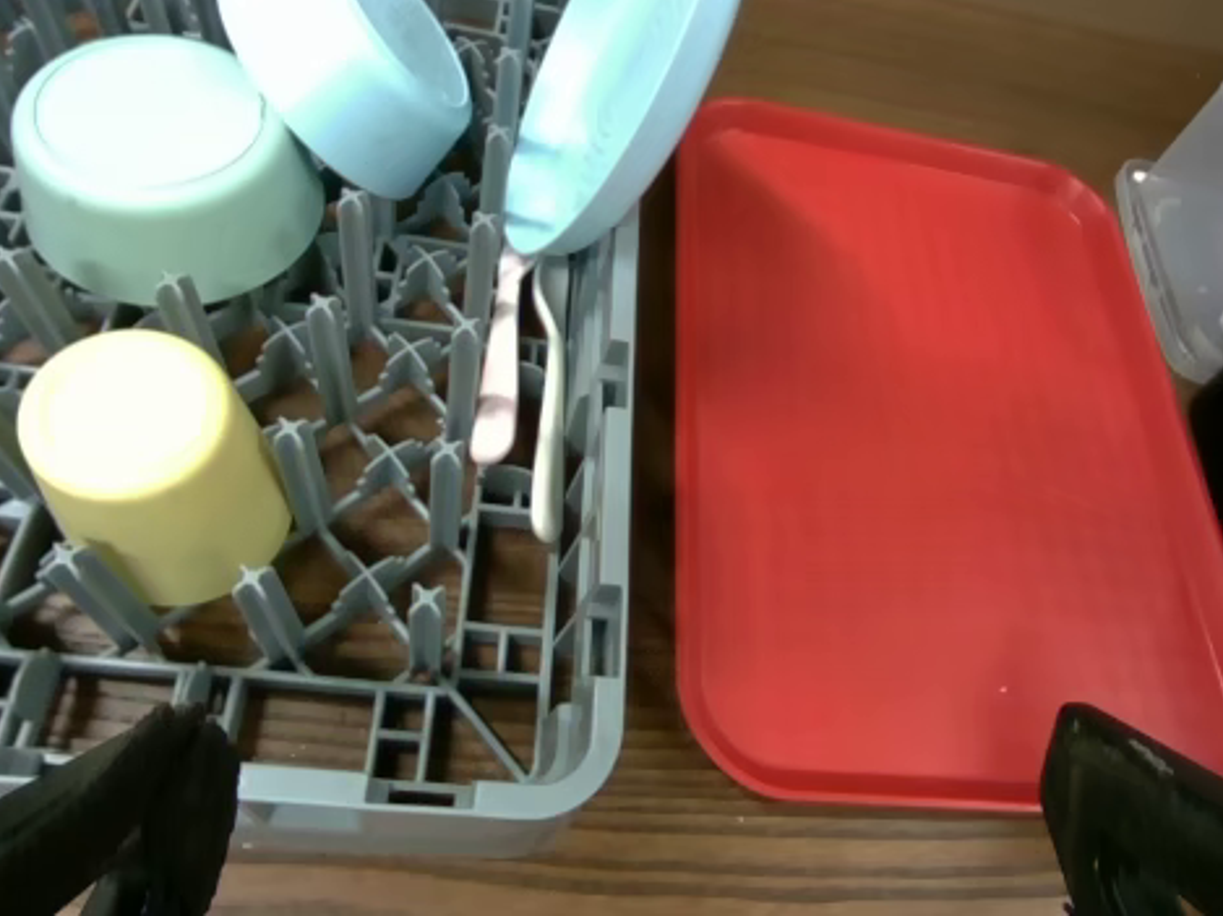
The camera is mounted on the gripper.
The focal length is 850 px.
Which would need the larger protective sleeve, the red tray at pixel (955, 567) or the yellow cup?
the red tray
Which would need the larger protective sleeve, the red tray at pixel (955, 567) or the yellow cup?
the red tray
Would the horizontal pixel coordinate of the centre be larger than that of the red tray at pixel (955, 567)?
no
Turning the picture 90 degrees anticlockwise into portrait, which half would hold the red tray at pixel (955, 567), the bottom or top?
top
